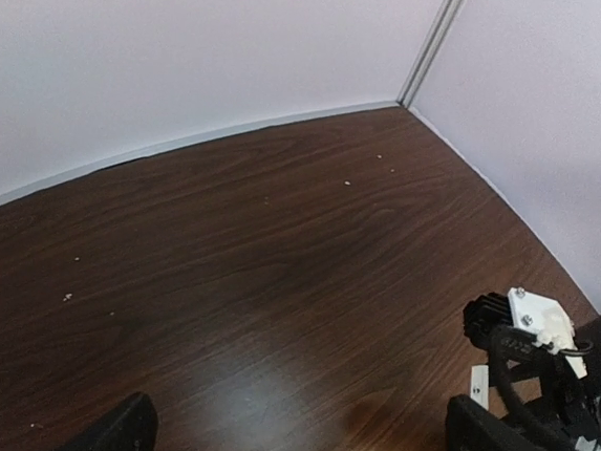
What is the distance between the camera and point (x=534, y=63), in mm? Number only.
545
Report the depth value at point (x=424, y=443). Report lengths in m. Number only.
0.312
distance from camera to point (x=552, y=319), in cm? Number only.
18.3
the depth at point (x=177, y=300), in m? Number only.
0.351
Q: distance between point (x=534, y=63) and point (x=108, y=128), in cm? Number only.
76.1
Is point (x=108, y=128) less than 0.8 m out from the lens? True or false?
true
